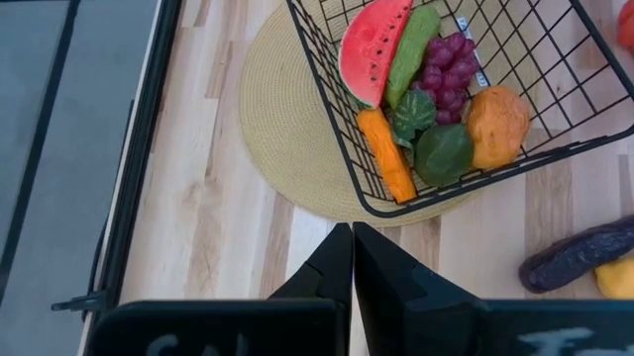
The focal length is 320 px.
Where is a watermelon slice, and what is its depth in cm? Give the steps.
Location: (370, 40)
Edges: (342, 37), (393, 54)
Apparent size = sqrt((393 - 342)^2 + (54 - 37)^2) = 54 px
Real size ≈ 6.5 cm
Depth = focal length * real size / apparent size = 320 * 6.5 / 54 = 38.5 cm
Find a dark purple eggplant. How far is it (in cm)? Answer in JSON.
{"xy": [592, 247], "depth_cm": 30.6}
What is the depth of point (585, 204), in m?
0.340
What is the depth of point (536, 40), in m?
0.382
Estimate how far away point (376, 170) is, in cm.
38.7
